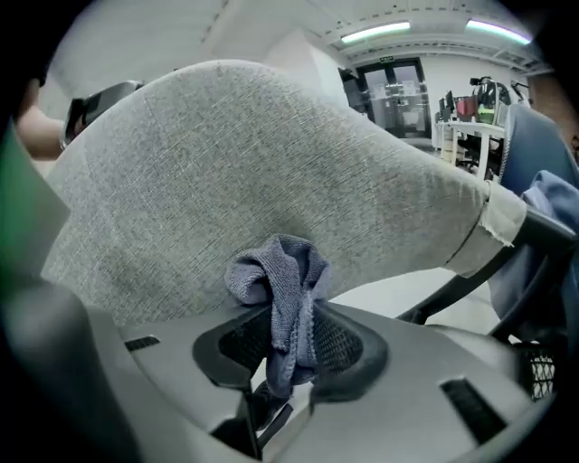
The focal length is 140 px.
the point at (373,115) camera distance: 311.6 cm
